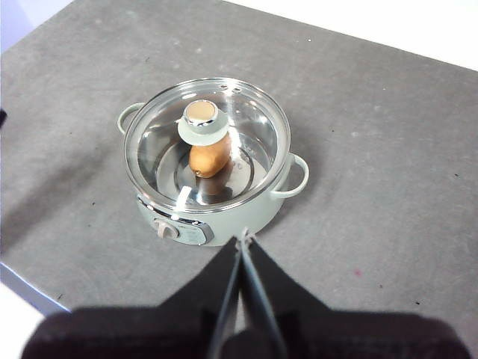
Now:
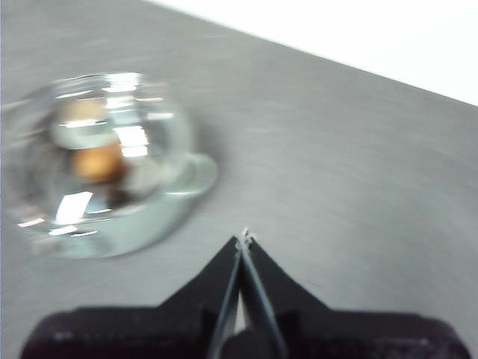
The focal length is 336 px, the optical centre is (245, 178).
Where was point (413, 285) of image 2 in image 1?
out of view
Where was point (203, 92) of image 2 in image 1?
[306, 96]
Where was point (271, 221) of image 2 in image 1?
[368, 230]
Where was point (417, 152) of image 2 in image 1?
out of view
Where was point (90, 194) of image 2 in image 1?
[200, 186]
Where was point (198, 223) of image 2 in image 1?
[293, 223]
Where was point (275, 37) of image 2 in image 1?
[385, 41]
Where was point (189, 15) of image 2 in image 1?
[297, 20]
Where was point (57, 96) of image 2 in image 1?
[184, 95]
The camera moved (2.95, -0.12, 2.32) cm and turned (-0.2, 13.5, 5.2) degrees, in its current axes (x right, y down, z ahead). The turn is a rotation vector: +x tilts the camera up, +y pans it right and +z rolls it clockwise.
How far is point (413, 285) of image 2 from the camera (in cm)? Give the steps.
Same point in image 1: out of view, so can't triangulate
Depth by eye ≈ 54.7 cm
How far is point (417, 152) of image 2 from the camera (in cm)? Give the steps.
Same point in image 1: out of view, so can't triangulate
Depth by eye ≈ 69.6 cm
